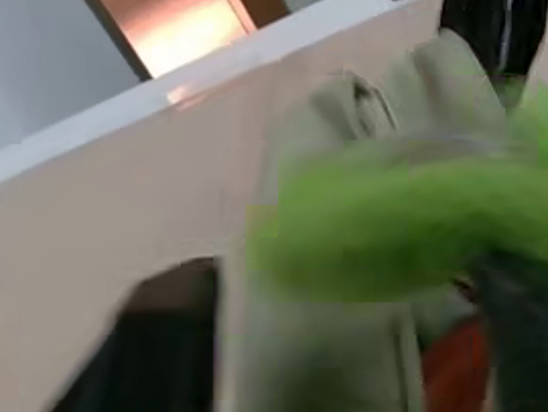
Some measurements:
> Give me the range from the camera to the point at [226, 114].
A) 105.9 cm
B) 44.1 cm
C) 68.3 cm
C) 68.3 cm
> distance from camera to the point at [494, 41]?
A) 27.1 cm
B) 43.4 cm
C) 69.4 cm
A) 27.1 cm
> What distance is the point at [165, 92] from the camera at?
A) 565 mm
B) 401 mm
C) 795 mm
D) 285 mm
C) 795 mm
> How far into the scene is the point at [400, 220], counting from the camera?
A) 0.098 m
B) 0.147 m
A) 0.098 m
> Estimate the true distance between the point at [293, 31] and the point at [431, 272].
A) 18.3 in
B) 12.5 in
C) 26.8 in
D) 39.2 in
C) 26.8 in
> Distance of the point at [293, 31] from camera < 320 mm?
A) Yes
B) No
B) No
